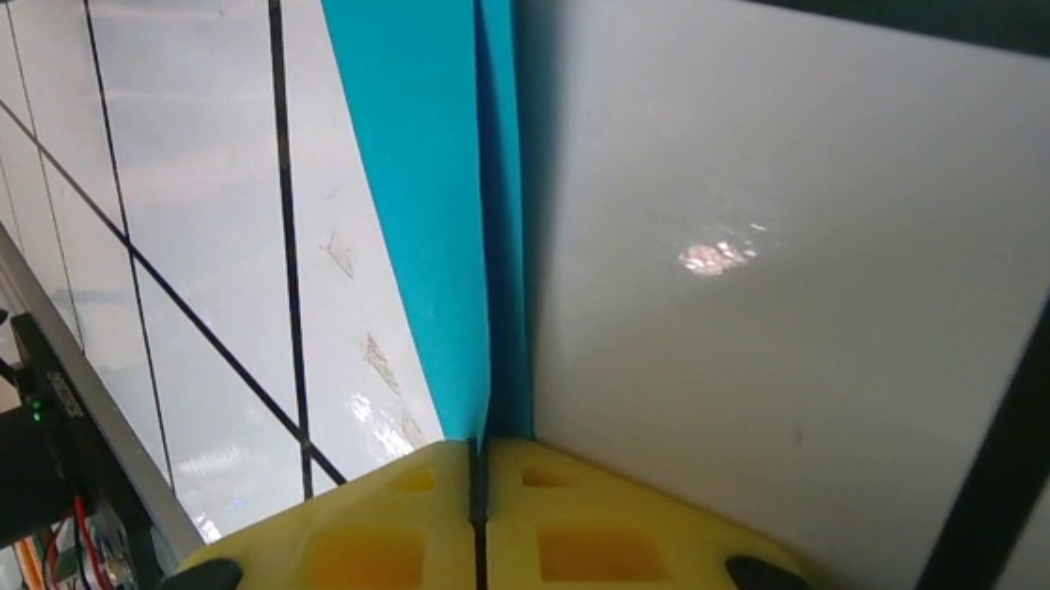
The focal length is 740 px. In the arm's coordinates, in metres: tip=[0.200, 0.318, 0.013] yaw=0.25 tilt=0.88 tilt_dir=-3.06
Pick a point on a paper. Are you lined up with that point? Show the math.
Paper: pixel (410, 87)
Where the gripper would land if lowered vertically: (506, 466)
Error right in the picture ≈ -0.011 m
Error up in the picture ≈ 0.048 m
Picture right, in the arm's axes = (cos(yaw), sin(yaw)) = (cos(0.25), sin(0.25)) = (0.969, 0.247)
Picture up, in the arm's axes = (-sin(yaw), cos(yaw)) = (-0.247, 0.969)
Move = error right × picture right + error up × picture up = -0.011 × (0.969, 0.247) + 0.048 × (-0.247, 0.969) = (-0.023, 0.044) m
Goal = tip + move = (0.200, 0.318) + (-0.023, 0.044) = (0.177, 0.362) m
Distance to move = √((-0.023)² + 0.044²) = 0.050 m
Lined up (within 0.02 m)? 0.050 ≥ 0.02, so no
